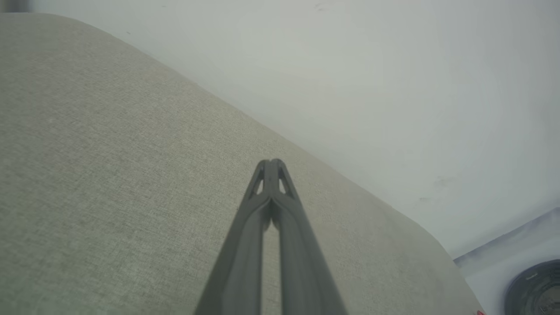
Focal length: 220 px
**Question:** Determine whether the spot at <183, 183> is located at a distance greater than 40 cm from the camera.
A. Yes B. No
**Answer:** B. No

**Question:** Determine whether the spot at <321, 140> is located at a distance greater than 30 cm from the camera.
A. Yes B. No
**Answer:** A. Yes

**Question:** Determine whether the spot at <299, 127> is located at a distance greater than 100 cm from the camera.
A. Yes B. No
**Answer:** B. No

